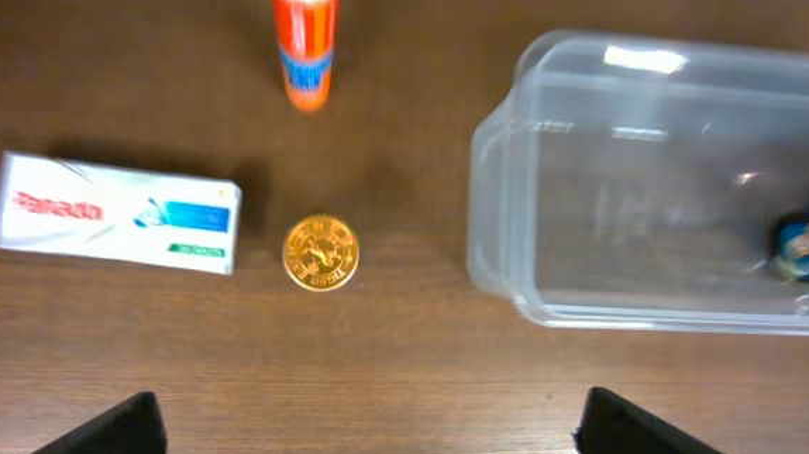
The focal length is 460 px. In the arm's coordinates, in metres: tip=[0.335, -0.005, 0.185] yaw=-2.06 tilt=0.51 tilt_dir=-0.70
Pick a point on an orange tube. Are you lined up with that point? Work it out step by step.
Orange tube: at (305, 26)
Where the gripper would land: (337, 320)
Gap right in the image ~ -0.019 m
Gap up in the image ~ 0.134 m
Image right, in the arm's axes = (cos(yaw), sin(yaw)) = (cos(-2.06), sin(-2.06)) = (-0.470, -0.883)
Image up, in the arm's axes = (-sin(yaw), cos(yaw)) = (0.883, -0.470)
Move = gap right * image right + gap up * image up = -0.019 * (-0.470, -0.883) + 0.134 * (0.883, -0.470) = (0.127, -0.046) m
New position = tip + move = (0.335, -0.005) + (0.127, -0.046) = (0.462, -0.051) m
Distance to move = sqrt(0.127**2 + (-0.046)**2) = 0.135 m
Lined up (within 0.02 m)? 0.135 >= 0.02, so no
